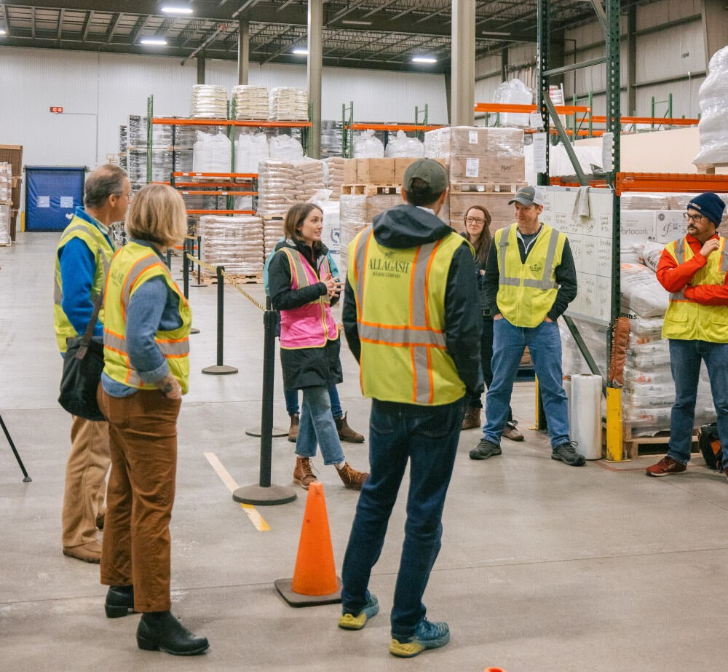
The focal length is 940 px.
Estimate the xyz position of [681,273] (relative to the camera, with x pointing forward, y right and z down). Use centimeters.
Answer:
(587, 198, -39)

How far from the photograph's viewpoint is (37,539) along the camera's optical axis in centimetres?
493

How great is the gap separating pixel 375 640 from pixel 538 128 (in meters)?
5.06

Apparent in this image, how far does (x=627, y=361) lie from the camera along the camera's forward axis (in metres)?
6.72

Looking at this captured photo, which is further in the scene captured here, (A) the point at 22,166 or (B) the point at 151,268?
(A) the point at 22,166

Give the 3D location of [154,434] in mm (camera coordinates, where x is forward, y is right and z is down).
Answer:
(3504, -780, 366)

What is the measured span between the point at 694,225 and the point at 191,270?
16.5 m

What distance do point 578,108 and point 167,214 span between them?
15317mm

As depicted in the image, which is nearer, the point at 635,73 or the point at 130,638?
the point at 130,638

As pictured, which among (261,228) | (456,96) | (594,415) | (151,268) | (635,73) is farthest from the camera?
(635,73)

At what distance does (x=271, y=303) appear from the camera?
564 centimetres

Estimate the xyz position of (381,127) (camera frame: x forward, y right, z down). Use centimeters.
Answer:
(2317, 44, -513)

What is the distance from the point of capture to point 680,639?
3.80 metres

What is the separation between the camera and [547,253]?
641 centimetres

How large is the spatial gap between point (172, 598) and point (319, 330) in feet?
6.44

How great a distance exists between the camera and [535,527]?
5227 millimetres

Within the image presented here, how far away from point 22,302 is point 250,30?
71.7 ft

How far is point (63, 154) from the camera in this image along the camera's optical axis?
37.2 metres

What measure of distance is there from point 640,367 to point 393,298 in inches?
143

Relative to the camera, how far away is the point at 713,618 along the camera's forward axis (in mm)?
4020

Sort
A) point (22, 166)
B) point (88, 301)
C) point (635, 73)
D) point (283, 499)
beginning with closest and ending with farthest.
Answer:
point (88, 301) → point (283, 499) → point (635, 73) → point (22, 166)

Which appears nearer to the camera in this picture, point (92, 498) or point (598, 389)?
point (92, 498)

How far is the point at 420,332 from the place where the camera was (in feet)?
11.5
